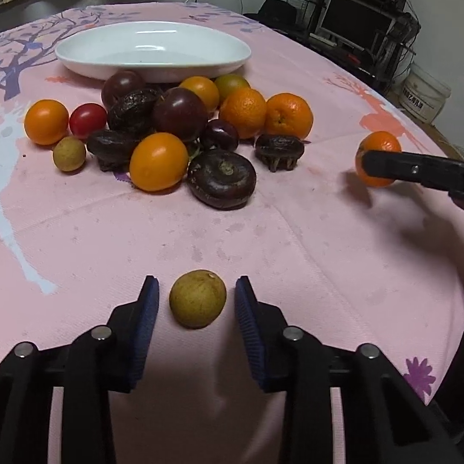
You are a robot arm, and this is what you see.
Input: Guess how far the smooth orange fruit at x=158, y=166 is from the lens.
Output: Approximately 14.9 centimeters.
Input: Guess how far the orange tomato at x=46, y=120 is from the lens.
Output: Approximately 16.6 centimeters.
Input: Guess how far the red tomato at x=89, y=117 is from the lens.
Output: Approximately 17.7 centimeters.
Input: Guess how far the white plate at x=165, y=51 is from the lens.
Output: Approximately 32.1 centimeters.
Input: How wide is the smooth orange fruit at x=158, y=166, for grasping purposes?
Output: Looks like 3.4 centimeters.
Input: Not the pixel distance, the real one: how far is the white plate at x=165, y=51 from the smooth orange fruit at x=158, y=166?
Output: That's roughly 27.3 centimeters.
